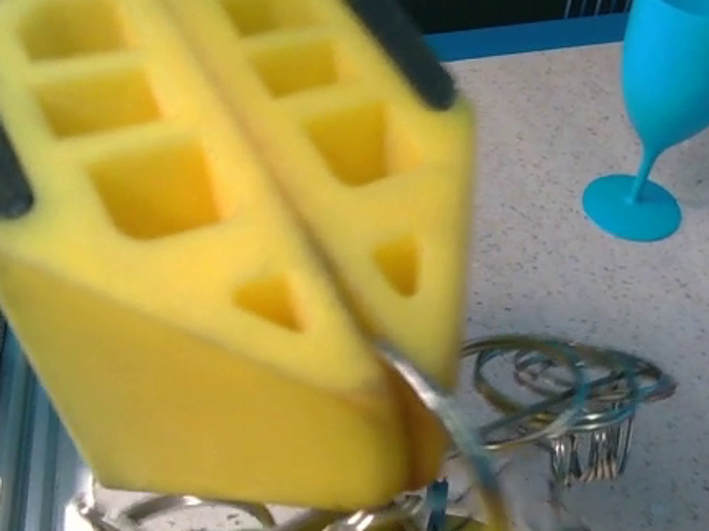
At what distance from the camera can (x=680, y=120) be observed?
15.04 inches

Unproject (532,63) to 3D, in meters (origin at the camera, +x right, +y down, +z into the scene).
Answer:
(0.174, -0.196, 0.625)

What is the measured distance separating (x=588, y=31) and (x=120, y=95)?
2.317ft

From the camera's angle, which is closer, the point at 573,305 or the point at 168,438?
the point at 168,438

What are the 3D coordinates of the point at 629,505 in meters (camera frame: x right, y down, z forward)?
(0.143, 0.125, 0.315)

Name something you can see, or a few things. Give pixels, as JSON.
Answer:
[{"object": "keys", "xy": [586, 440]}]

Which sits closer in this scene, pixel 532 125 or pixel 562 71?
pixel 532 125

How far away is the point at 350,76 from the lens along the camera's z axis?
74 millimetres

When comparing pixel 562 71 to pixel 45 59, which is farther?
pixel 562 71

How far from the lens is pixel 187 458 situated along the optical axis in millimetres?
60

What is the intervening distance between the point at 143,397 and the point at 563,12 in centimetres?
75.0

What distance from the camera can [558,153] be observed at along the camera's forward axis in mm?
526

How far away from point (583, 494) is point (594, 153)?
306mm

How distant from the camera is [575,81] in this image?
60.2 cm

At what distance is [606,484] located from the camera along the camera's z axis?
1.061 feet

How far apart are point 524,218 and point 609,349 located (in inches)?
5.06

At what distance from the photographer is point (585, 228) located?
46.1 cm

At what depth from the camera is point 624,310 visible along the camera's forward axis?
40.6cm
